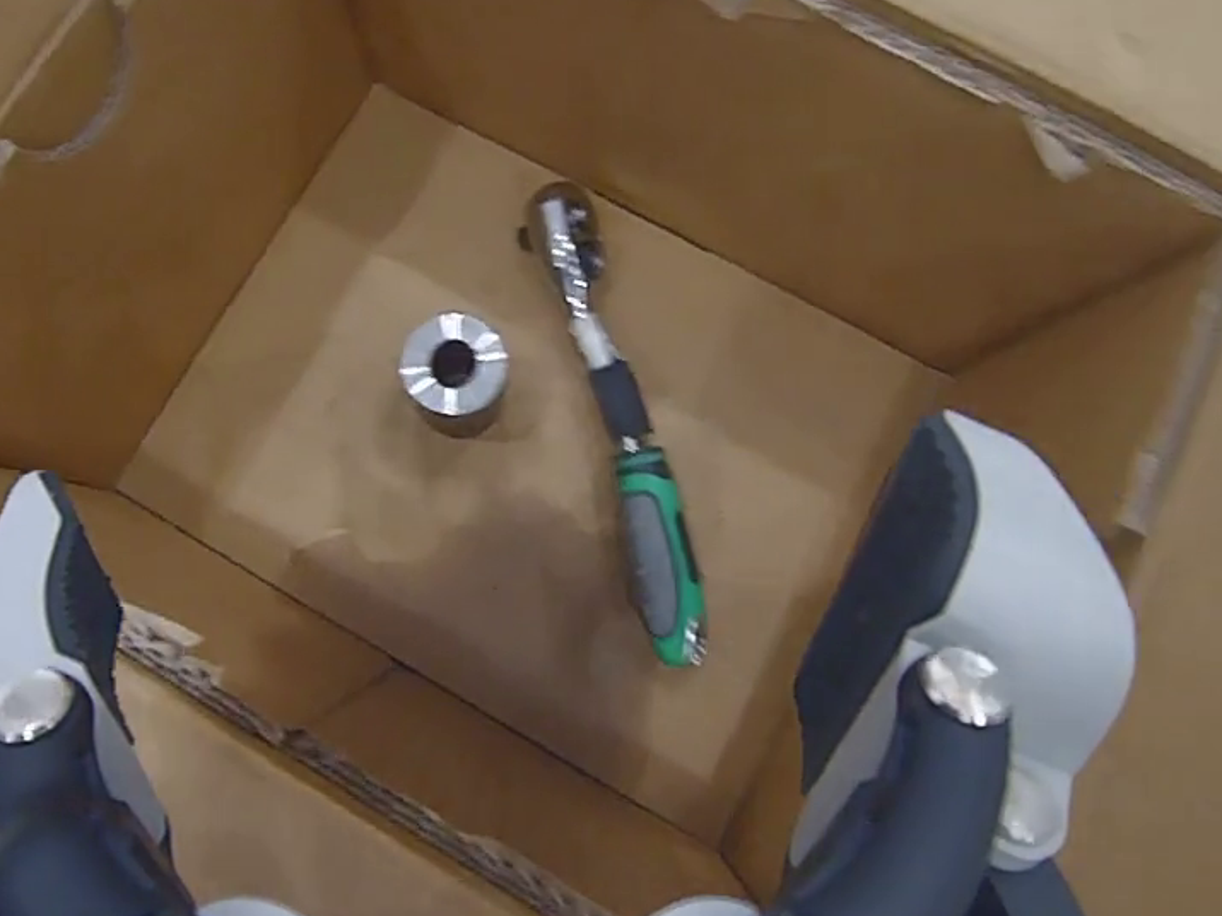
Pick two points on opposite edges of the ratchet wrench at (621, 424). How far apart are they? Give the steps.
Actual size ~ 19.8 cm
Opposite edges: (552, 185), (691, 667)
Size in the image = sqrt((691 - 552)**2 + (667 - 185)**2) = 502 px
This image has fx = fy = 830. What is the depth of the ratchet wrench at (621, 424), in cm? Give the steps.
Depth = focal length * actual size / size in the image = 830 * 19.8 / 502 = 32.7 cm
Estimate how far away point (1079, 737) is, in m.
0.08
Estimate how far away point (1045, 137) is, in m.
0.21
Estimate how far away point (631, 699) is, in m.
0.33
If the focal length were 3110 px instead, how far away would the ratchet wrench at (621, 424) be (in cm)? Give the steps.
Depth = focal length * actual size / size in the image = 3110 * 19.8 / 502 = 122.7 cm
